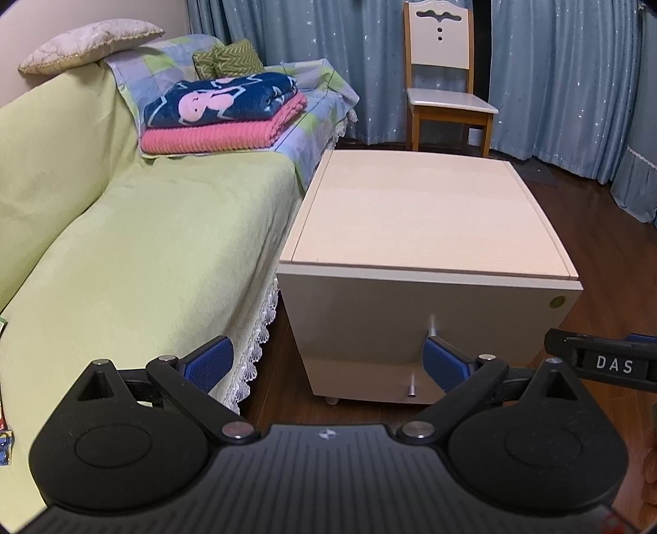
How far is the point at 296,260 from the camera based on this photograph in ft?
1.254

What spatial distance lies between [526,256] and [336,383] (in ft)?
1.328

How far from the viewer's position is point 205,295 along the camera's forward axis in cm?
47.7

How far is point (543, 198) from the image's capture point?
50.19 inches

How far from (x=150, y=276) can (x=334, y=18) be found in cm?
156.2

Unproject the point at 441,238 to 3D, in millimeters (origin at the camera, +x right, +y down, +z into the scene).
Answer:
(149, -43, 393)

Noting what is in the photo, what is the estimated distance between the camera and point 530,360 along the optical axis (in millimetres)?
430

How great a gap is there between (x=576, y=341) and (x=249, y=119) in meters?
0.927

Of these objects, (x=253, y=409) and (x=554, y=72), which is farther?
(x=554, y=72)

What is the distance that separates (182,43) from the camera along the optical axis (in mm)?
990

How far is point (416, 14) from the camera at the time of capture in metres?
1.087

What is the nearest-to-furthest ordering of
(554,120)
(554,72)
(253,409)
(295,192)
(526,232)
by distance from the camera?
1. (526,232)
2. (253,409)
3. (295,192)
4. (554,72)
5. (554,120)

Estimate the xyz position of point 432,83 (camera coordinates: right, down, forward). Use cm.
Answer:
(54.9, -100.7, 137.3)

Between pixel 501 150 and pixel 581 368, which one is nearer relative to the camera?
pixel 581 368

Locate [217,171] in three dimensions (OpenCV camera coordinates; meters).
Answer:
(-0.297, -0.263, 0.749)

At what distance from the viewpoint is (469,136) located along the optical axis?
153.3cm

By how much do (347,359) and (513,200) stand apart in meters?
0.392

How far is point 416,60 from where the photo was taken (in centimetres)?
126.7

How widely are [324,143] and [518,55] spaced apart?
1.192 meters

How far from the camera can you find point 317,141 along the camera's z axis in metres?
1.106

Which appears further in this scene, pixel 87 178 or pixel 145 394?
pixel 87 178

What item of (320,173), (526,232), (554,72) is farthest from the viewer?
(554,72)

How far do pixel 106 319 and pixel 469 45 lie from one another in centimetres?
179.2
